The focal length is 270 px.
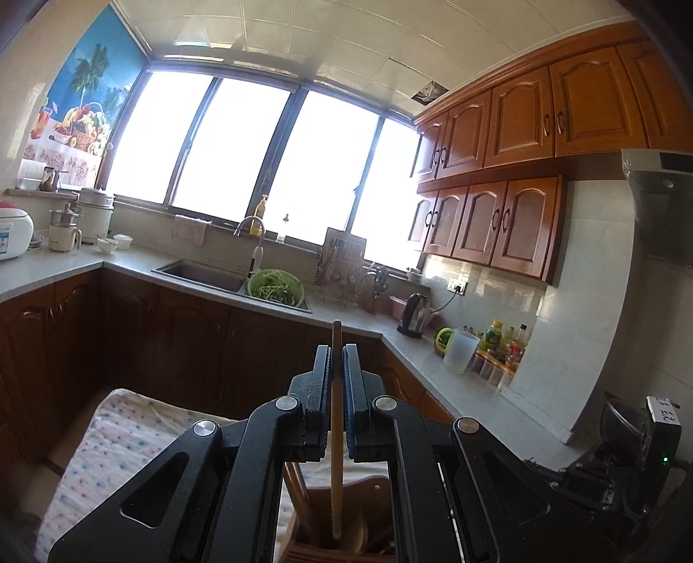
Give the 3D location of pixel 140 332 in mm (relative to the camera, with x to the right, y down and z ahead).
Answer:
(-922, 230, 1028)

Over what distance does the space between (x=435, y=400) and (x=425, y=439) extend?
85.3cm

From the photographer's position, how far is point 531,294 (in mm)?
1029

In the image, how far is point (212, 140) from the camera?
1592 millimetres

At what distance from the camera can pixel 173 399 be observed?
112.8cm

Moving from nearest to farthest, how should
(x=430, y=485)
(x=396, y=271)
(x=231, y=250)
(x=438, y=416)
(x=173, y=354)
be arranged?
(x=430, y=485), (x=438, y=416), (x=173, y=354), (x=231, y=250), (x=396, y=271)

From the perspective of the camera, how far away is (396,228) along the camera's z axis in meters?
1.984

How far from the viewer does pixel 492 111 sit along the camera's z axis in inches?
37.20

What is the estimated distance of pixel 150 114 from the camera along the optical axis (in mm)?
1389

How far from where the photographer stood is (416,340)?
4.344 ft

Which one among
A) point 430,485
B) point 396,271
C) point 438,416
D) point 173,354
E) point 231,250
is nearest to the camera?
point 430,485

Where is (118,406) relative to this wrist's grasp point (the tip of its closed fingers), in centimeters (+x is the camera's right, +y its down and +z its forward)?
(-40.3, 19.5, 21.0)

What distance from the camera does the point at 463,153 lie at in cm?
117.5

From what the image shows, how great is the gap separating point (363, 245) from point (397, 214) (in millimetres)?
544

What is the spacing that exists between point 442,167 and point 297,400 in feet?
5.239

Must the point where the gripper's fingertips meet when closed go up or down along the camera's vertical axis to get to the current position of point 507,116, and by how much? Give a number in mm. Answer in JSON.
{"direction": "up", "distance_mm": 808}

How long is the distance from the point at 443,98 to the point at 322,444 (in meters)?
1.903

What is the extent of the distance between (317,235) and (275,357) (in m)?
0.962

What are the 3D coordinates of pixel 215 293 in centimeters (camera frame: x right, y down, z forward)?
(-51.3, 3.9, 108.4)

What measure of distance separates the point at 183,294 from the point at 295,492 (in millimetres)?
1060

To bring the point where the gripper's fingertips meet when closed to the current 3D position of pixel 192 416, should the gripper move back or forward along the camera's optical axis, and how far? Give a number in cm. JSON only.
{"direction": "forward", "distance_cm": 28.4}

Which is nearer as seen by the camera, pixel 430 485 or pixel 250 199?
pixel 430 485

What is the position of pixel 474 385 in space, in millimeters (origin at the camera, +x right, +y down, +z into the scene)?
(548, 390, 878)

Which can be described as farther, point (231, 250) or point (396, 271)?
point (396, 271)

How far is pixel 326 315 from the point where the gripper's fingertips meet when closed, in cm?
117.8

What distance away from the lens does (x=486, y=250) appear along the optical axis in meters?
1.071
